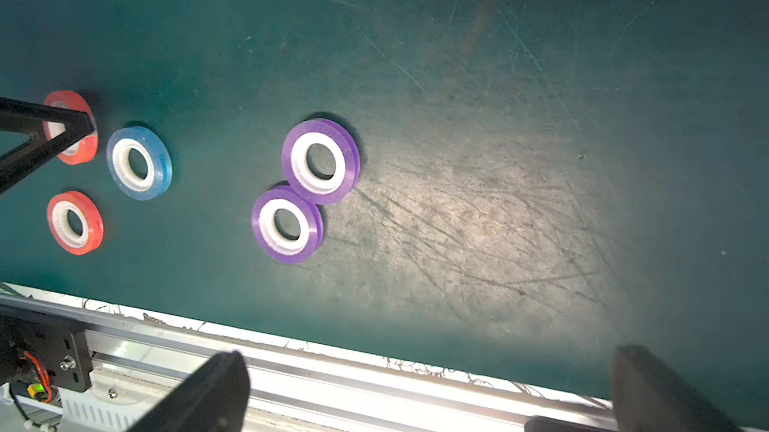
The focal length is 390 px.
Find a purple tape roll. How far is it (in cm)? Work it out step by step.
Pixel: (319, 130)
Edges: (321, 118), (321, 204)
Size in the image = 204 - 118 = 86 px
Real size ≈ 5.4 cm
Depth = focal length × real size / size in the image = 390 × 5.4 / 86 = 24.5 cm
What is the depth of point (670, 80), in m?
0.203
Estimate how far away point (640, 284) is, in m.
0.231
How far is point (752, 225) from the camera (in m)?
0.209
